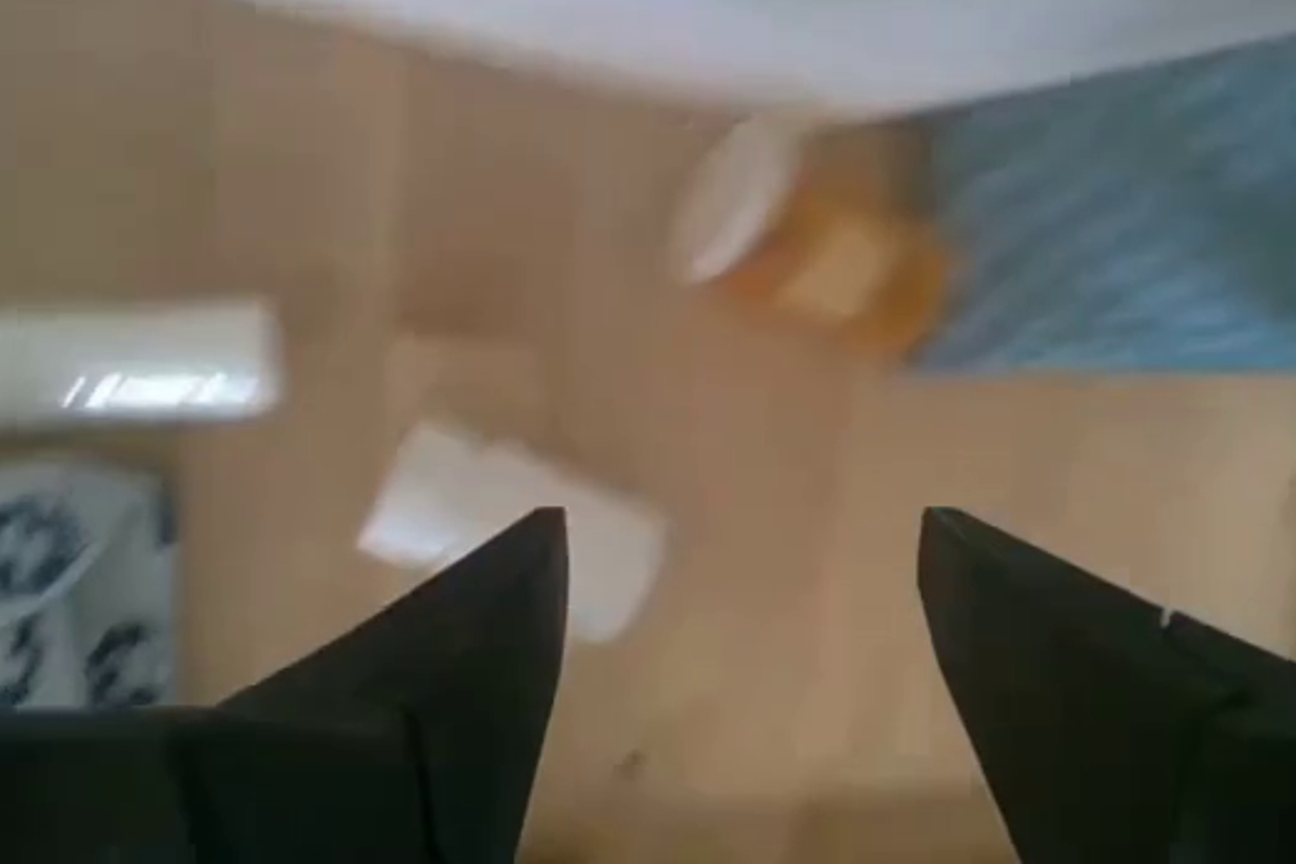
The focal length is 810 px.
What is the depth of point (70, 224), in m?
0.191
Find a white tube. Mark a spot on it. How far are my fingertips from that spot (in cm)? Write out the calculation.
Where the fingertips would meet: at (729, 554), depth ≈ 10.9 cm
White tube: at (85, 363), depth ≈ 18.5 cm
Forward = object depth − fingertip depth = 18.5 − 10.9 = 7.6 cm
Right of the fingertips ≈ -14.1 cm
Down from the fingertips ≈ -3.1 cm
Distance = √(forward² + right² + down²) = √(7.6² + (-14.1)² + (-3.1)²) = 16.3 cm
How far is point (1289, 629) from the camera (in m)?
0.327
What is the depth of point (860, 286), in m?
0.232
